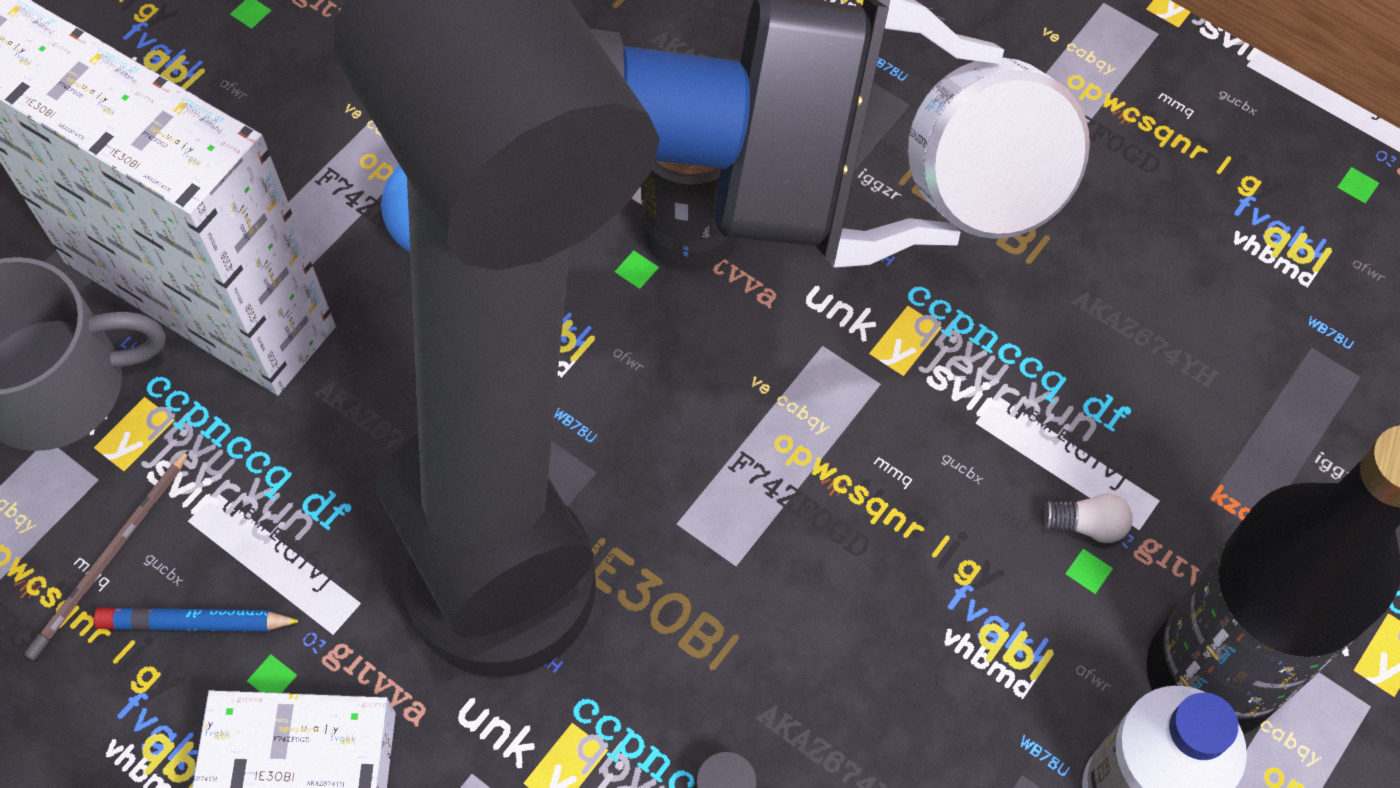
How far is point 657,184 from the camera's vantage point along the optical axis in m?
1.019

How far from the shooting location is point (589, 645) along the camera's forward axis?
99.4 centimetres

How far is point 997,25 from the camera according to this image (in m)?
1.189

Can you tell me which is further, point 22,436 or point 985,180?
point 22,436

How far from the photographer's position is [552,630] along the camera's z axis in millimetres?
961

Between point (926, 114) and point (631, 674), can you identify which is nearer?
point (926, 114)

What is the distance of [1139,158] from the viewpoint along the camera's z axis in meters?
1.142

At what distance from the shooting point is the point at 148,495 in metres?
1.025

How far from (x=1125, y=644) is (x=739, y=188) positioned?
0.371 meters

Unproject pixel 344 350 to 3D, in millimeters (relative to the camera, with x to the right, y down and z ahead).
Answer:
(-220, -27, 1076)

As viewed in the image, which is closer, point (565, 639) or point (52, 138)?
point (52, 138)

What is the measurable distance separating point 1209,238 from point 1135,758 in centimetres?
39.4

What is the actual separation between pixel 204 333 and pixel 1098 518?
54.0cm

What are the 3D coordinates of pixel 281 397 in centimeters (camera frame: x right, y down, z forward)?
(-25.6, 0.2, 106.2)

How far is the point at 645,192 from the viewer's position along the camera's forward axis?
3.425 feet

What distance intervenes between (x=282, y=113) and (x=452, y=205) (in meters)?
0.626

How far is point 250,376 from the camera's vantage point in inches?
41.81

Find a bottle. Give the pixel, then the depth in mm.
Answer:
[1171,744], 845 mm

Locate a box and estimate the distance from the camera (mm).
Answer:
(157, 196), 881 mm
